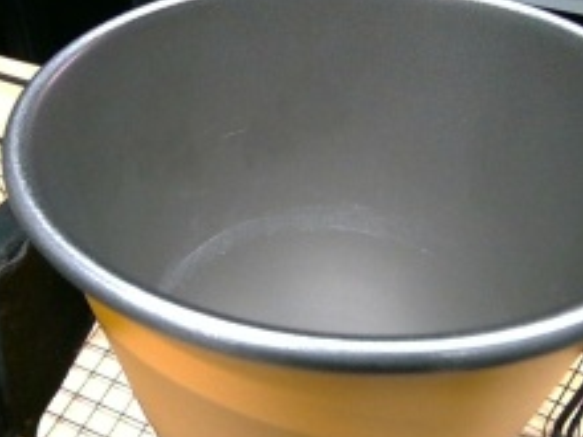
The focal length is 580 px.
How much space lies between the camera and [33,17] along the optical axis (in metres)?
1.342

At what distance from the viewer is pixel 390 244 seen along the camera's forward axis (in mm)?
121

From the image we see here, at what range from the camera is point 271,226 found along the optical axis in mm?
123

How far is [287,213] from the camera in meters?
0.124

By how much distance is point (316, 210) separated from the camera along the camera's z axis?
0.409 ft

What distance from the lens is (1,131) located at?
432 mm

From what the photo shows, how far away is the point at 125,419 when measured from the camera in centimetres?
27.0
